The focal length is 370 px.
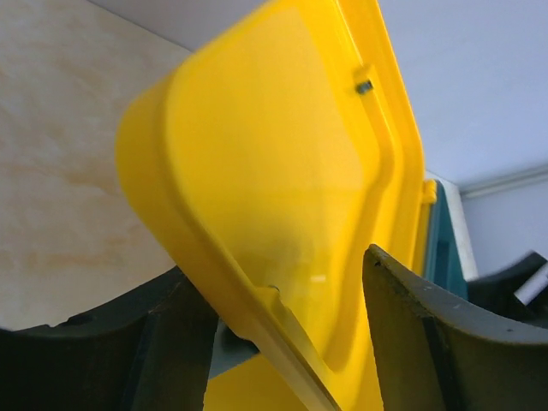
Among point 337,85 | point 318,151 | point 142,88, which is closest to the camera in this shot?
point 318,151

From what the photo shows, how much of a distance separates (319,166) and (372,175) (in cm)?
7.6

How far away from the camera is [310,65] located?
0.197m

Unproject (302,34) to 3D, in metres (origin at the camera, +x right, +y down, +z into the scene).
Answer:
(0.015, -0.090, 0.194)

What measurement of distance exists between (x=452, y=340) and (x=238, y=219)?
3.19 inches

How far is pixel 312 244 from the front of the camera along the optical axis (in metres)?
0.171

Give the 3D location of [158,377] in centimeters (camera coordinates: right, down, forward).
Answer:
(-2.4, 3.7, 7.9)

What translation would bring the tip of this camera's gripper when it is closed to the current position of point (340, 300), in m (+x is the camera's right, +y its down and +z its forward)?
(0.025, 0.026, 0.029)

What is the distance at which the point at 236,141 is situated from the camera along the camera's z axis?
13.5cm

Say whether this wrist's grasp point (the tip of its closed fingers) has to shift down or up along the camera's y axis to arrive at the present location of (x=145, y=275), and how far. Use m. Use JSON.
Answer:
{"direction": "down", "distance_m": 0.027}

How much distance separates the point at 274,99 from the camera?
162 millimetres

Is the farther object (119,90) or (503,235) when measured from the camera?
(503,235)

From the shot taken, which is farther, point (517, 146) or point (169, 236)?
point (517, 146)

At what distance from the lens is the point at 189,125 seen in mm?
115

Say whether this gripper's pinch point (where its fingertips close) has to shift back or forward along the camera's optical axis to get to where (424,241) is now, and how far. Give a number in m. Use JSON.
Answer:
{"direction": "forward", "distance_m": 0.079}

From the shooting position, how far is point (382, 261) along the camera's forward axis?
119mm

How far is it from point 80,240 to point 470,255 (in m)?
0.877

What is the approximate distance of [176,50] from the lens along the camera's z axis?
31.9 cm

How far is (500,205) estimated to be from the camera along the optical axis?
2.947 ft

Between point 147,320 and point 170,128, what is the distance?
0.040 meters

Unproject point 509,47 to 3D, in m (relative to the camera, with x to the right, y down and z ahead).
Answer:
(0.245, -0.164, 0.369)

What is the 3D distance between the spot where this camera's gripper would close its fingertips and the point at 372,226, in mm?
85

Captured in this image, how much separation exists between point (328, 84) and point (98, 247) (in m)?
0.171

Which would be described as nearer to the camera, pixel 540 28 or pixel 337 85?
pixel 337 85

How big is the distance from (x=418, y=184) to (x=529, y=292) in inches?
9.34

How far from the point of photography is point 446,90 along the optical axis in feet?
1.470

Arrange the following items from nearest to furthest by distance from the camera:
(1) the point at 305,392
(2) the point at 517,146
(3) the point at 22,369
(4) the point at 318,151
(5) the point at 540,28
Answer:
(3) the point at 22,369, (1) the point at 305,392, (4) the point at 318,151, (5) the point at 540,28, (2) the point at 517,146
